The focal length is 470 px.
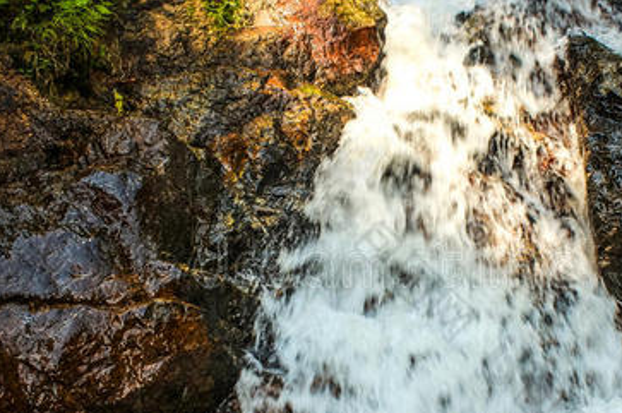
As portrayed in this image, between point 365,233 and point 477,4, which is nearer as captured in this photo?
point 365,233

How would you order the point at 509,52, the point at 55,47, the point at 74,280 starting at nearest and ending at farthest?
1. the point at 74,280
2. the point at 55,47
3. the point at 509,52

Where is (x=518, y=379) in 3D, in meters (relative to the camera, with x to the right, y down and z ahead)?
(1.72, 1.44, 3.57)

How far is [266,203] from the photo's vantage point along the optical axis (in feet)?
14.5

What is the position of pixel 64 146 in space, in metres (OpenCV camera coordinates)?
(-1.93, -0.45, 4.27)

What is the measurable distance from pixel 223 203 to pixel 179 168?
48 centimetres

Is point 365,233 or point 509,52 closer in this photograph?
point 365,233

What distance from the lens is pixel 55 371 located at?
113 inches

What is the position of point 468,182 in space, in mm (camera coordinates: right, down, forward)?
(1623, -246, 4650)

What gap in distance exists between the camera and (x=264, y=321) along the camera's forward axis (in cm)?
391

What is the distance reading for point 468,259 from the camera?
14.0 feet

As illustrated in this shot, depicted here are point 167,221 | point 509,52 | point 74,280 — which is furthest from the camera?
point 509,52

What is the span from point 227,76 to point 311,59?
89 centimetres

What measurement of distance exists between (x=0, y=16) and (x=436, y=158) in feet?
13.5

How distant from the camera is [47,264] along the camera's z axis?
3.23m

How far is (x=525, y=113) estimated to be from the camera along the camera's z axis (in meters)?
5.03

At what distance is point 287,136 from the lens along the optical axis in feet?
15.4

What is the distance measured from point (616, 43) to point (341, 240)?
4.77 metres

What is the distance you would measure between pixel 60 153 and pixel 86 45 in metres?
1.17

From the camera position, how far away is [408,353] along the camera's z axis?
3.68 meters

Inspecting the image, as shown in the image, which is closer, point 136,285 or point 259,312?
point 136,285

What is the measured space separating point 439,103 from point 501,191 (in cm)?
123

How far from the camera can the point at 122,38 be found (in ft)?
17.8
